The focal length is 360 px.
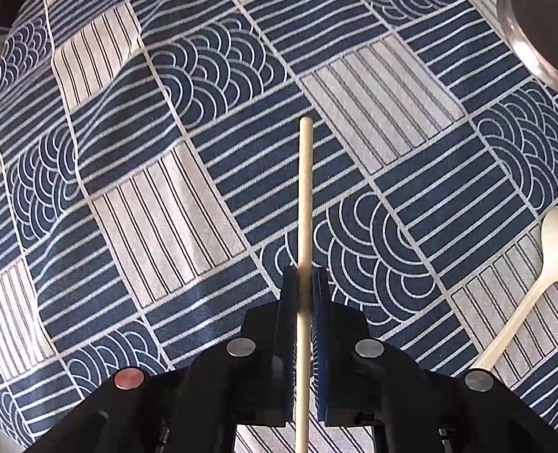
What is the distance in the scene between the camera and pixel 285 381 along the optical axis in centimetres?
7.6

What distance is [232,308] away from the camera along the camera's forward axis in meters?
0.184

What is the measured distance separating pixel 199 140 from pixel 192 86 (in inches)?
1.49

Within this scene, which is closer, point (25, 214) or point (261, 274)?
point (261, 274)

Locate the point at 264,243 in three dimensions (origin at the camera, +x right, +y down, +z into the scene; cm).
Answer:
(-0.8, 0.9, 18.8)

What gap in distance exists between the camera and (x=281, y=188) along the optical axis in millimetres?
191

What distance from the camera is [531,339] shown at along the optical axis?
16.3 centimetres

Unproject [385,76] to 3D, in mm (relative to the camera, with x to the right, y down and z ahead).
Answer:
(63, -89, 194)

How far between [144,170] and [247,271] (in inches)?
3.40

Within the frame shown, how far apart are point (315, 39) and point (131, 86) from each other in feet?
0.408

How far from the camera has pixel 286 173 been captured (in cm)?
19.2

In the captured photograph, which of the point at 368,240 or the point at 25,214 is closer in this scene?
the point at 368,240

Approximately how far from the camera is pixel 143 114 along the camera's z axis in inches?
8.11

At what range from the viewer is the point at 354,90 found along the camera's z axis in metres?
0.194

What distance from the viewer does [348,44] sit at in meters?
0.199

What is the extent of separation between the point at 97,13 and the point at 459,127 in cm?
28.6

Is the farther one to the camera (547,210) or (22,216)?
(22,216)

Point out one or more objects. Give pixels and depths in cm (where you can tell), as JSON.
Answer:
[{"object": "patterned tablecloth", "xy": [198, 184], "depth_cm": 19.5}, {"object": "wooden chopstick", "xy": [304, 195]}, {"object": "white spoon", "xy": [543, 275], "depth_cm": 16.0}]
